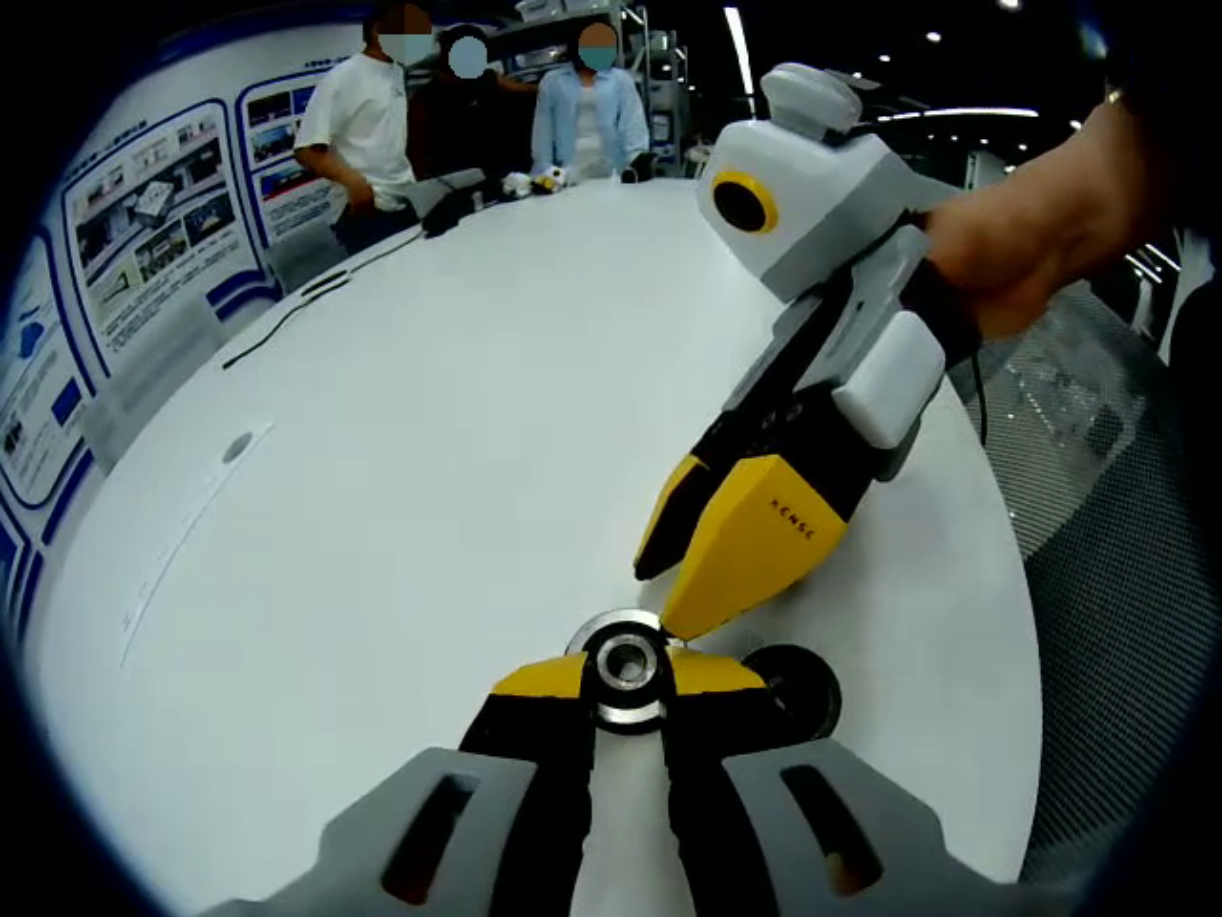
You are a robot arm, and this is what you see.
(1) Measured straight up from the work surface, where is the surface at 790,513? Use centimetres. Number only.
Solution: 8.3
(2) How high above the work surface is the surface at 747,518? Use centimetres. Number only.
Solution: 8.1
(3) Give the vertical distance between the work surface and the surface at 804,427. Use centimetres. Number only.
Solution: 9.5
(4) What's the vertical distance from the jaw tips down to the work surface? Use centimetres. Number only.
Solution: 2.8
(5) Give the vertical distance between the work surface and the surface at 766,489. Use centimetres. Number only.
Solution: 8.7
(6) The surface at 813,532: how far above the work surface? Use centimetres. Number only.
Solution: 8.0
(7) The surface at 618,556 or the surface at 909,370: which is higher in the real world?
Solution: surface at 909,370
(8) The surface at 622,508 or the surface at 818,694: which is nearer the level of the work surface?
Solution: surface at 622,508
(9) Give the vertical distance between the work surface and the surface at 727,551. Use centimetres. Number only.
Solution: 7.4
